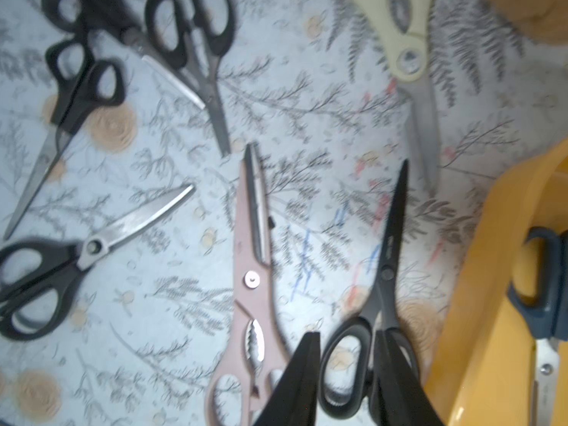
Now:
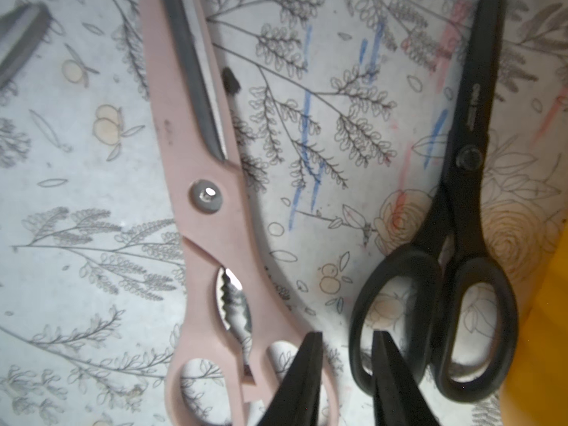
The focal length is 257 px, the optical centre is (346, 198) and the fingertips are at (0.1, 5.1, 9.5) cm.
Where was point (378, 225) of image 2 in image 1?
[340, 303]
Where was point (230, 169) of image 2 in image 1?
[265, 267]
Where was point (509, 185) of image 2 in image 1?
[414, 288]
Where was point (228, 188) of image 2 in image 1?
[262, 277]
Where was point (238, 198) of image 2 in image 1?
[267, 282]
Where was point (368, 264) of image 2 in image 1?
[333, 327]
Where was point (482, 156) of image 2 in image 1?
[393, 272]
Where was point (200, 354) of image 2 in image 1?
[230, 371]
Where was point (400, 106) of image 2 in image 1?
[354, 241]
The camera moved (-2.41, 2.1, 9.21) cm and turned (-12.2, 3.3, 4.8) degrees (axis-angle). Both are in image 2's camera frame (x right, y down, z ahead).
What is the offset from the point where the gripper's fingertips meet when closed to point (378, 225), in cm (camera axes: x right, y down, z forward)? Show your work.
Match in image 1: (340, 303)
Lens distortion: small
Corrected for the turn = (340, 303) rotated by (12.2, -3.3, -4.8) degrees = (332, 244)
Parallax in x = 332 - 378 = -46 px
Pixels from centre = 332 - 346 = -14 px
Depth = (focal length * move right - pixels from centre * move ahead) / parallax = (257 * (-2.41) - (-14) * 9.21) / (-46) = (-619.37 - (-128.94)) / (-46) = -490.43 / (-46) = 10.7 cm
Right of the camera = (x - centre x) * depth / focal length = (378 - 346) * 10.7 / 257 = 1.3 cm
Down from the camera = (y - centre y) * depth / focal length = (225 - 198) * 10.7 / 257 = 1.1 cm
From the fingertips = (right, down, depth) - fingertips = (1.3, 1.1, 10.7) - (0.1, 5.1, 9.5) = (1.2, -4.0, 1.2) cm
Between the fingers? no
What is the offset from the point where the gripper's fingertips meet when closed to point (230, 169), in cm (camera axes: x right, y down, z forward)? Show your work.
Match in image 1: (265, 267)
Lens distortion: small, but non-square pixels can throw off triangulation
Depth ≈ 9.2 cm
Right of the camera = (x - centre x) * depth / focal length = (230 - 346) * 9.2 / 257 = -4.2 cm
Down from the camera = (y - centre y) * depth / focal length = (169 - 198) * 9.2 / 257 = -1.0 cm
From the fingertips = (right, down, depth) - fingertips = (-4.2, -1.0, 9.2) - (0.1, 5.1, 9.5) = (-4.3, -6.1, -0.3) cm
Between the fingers? no
